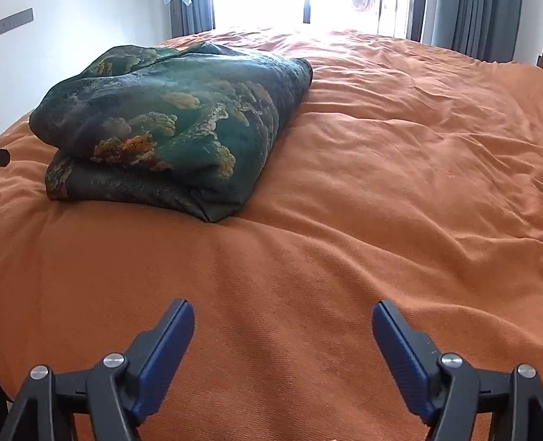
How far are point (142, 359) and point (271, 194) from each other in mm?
164

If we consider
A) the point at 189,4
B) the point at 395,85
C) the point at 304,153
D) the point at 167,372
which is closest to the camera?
the point at 167,372

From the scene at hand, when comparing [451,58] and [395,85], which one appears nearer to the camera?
[395,85]

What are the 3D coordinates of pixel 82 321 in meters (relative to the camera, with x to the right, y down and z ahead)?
(-0.113, 0.060, 0.138)

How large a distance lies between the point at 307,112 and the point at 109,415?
36.8 centimetres

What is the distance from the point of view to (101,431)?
42 millimetres

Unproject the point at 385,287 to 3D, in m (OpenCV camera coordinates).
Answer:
(0.065, 0.039, 0.153)

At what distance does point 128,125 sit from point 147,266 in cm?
11.7

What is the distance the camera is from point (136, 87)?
0.22 m

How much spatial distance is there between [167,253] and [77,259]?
2.94 inches

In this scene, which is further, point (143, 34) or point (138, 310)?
point (143, 34)

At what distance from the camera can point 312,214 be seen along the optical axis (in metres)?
0.20

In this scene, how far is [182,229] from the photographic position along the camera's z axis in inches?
7.58

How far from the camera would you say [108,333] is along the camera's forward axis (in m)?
0.13

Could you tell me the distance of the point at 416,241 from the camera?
0.585 feet

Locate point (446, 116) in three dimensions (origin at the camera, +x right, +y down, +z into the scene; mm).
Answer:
(278, -168, 379)

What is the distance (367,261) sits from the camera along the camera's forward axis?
16.8 cm

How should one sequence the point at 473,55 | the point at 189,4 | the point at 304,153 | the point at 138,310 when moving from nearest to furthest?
the point at 138,310
the point at 304,153
the point at 473,55
the point at 189,4

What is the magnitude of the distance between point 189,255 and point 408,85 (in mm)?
547

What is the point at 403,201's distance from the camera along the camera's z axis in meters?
0.21

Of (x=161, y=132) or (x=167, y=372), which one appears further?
(x=161, y=132)

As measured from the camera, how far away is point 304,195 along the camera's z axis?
0.711 feet

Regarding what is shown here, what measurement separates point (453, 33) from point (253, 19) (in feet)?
5.75
